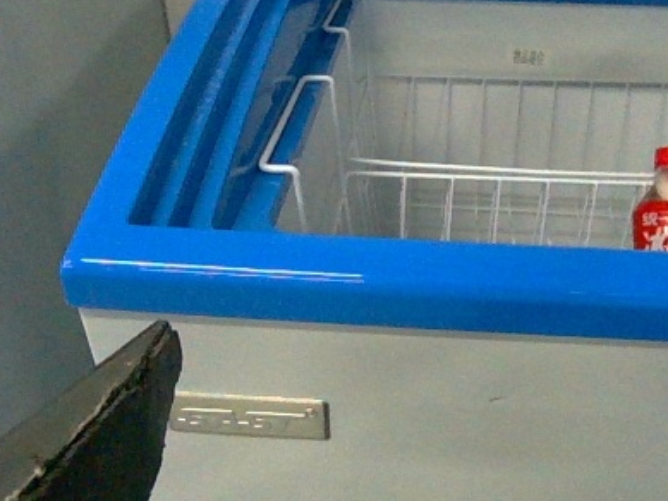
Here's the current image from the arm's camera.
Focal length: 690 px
Give the depth of point (x=287, y=422) relative to the camera. Report lengths in inches.
11.8 inches
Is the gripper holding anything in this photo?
No, the gripper does not appear to be holding anything.
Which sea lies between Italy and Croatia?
The Adriatic Sea lies between Italy and Croatia.
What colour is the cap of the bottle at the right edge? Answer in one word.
Red
Say which is nearer to the lens: point (x=165, y=247) or point (x=110, y=479).
point (x=110, y=479)
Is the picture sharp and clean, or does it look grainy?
The picture looks somewhat grainy and soft.
For this image, determine the depth of the fridge at (x=528, y=287). Report lengths in inches.
9.6 inches
What distance is point (x=387, y=297) from the camera at, in inches?
9.9 inches
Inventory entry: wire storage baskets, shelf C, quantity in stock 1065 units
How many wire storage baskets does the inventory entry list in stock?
1065 units
